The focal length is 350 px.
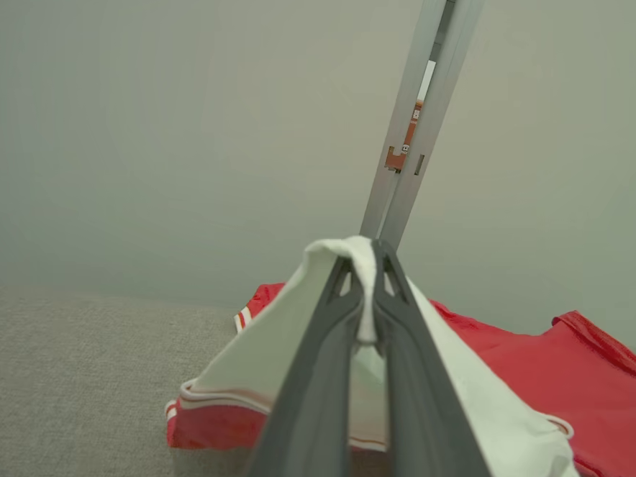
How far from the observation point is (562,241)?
63.2cm

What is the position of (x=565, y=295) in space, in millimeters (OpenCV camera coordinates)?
(526, 122, 693)

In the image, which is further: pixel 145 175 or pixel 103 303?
pixel 145 175

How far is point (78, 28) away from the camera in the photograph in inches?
18.32

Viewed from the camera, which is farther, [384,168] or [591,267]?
[591,267]

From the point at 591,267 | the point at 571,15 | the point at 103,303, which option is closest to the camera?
the point at 103,303

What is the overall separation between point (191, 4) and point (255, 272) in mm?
407

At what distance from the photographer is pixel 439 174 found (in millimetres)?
566

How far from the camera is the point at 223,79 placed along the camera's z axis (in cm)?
49.7

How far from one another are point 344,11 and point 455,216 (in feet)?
1.201

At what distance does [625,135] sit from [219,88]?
2.198ft

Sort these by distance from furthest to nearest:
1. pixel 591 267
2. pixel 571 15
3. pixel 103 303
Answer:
pixel 591 267, pixel 571 15, pixel 103 303

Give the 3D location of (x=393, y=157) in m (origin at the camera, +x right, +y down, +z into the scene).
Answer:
(0.122, -0.129, 0.553)

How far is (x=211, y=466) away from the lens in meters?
0.200

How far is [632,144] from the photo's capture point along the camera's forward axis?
1.810ft

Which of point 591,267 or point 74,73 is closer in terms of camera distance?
point 74,73

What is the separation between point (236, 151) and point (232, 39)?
0.151 meters

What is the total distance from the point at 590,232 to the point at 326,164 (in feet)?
1.738

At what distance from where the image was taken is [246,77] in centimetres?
49.6

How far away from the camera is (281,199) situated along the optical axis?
1.894 feet

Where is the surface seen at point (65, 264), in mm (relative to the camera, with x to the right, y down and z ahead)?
(-418, 43, 616)

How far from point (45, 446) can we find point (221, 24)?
47.9cm

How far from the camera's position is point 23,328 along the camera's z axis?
271mm
